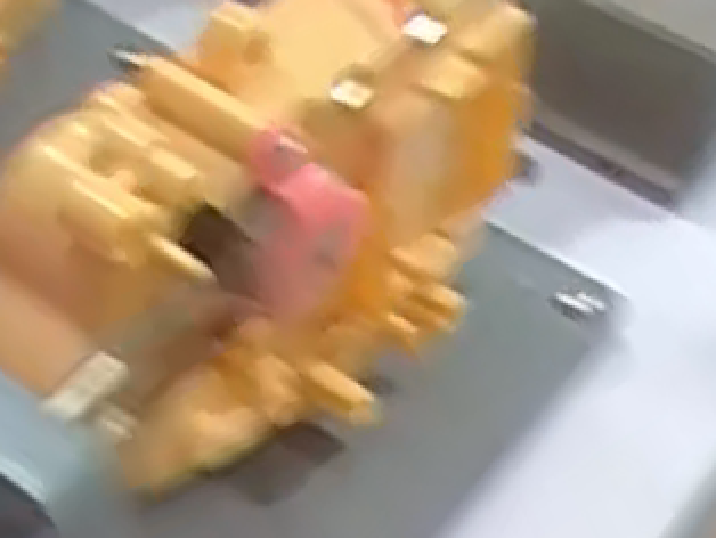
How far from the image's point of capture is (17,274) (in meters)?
0.20

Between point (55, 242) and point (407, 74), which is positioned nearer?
point (55, 242)

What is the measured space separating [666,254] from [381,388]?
0.06 m

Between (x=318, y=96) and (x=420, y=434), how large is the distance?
72 mm

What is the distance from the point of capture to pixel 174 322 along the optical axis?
7.97 inches

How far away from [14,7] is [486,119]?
103 millimetres

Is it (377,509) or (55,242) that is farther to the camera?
(377,509)

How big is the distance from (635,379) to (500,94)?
6.3cm

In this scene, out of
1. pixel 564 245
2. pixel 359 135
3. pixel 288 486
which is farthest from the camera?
pixel 564 245

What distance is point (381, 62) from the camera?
0.723 feet

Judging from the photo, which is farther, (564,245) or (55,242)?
(564,245)

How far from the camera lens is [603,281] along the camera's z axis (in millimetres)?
286

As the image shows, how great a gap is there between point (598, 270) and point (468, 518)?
0.05 m

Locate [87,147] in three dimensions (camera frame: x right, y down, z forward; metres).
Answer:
(-0.033, -0.015, 0.201)

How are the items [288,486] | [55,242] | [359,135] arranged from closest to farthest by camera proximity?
[55,242] → [359,135] → [288,486]

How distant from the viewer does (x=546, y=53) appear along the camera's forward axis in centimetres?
29.4

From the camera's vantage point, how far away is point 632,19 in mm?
284

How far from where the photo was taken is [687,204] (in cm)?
30.5

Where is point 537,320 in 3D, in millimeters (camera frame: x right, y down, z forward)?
(30, 8, 278)

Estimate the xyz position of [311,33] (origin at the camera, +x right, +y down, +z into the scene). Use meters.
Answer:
(-0.006, -0.031, 0.216)

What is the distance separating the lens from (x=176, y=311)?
20.1 cm

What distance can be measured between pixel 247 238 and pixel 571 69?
0.377 feet

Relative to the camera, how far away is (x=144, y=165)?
0.20 meters
